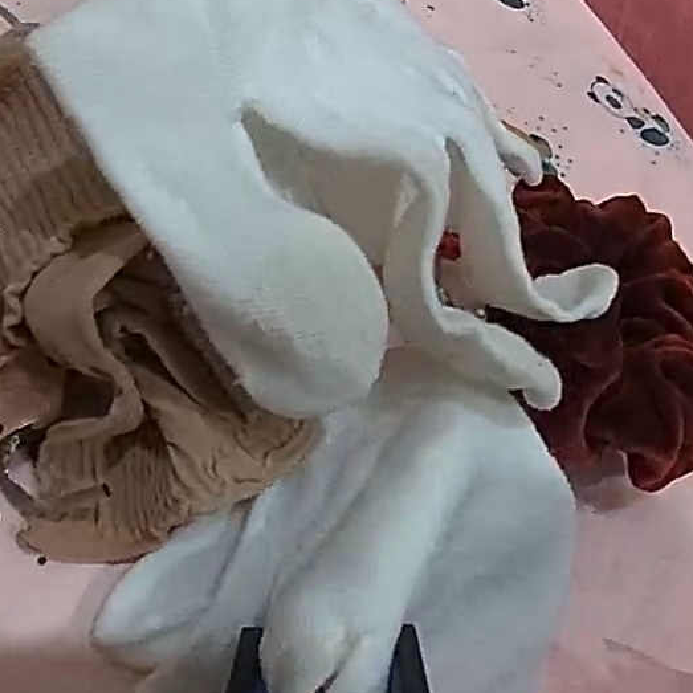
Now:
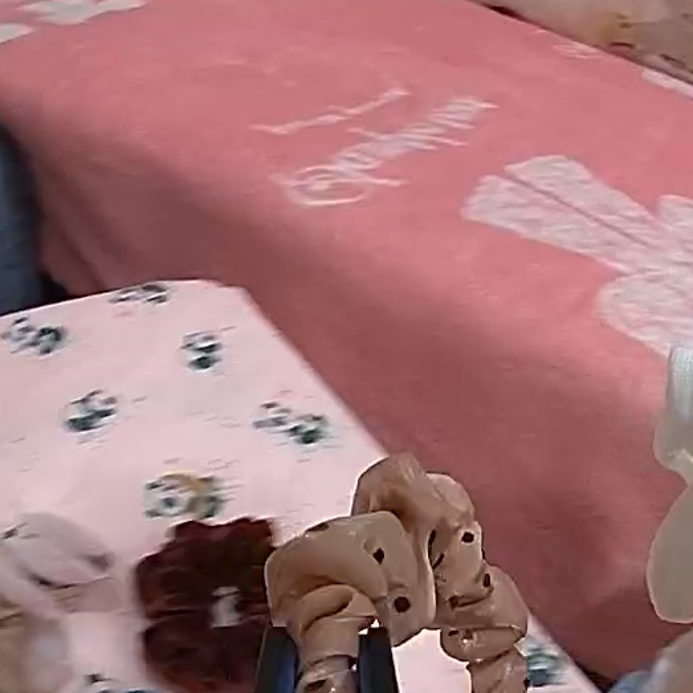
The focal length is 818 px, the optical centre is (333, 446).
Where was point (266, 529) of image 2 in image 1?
[664, 226]
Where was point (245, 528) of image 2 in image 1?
[636, 213]
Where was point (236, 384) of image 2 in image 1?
[554, 40]
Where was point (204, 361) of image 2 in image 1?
out of view
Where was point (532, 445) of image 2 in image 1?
out of view
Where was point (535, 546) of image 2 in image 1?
out of view
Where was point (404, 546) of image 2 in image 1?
moved
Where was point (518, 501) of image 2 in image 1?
out of view
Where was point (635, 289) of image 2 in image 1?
out of view
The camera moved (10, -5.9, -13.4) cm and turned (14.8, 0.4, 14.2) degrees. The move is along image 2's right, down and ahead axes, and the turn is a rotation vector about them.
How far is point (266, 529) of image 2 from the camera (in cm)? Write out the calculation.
In image 1: (664, 226)
Lens distortion: too large to triangulate
Estimated depth ~ 33.7 cm
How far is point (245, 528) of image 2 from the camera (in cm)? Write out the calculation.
In image 1: (636, 213)
Lens distortion: too large to triangulate
Estimated depth ~ 33.5 cm
